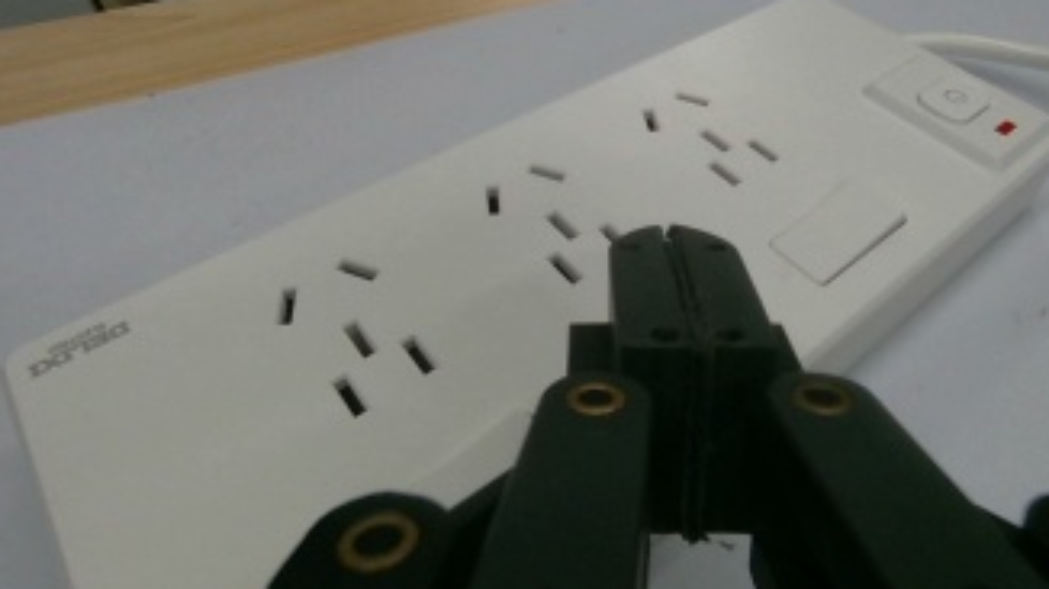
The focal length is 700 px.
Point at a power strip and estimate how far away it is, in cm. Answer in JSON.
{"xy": [323, 371], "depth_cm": 11.6}
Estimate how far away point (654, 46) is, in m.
0.229
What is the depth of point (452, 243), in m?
0.137
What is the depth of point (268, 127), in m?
0.195
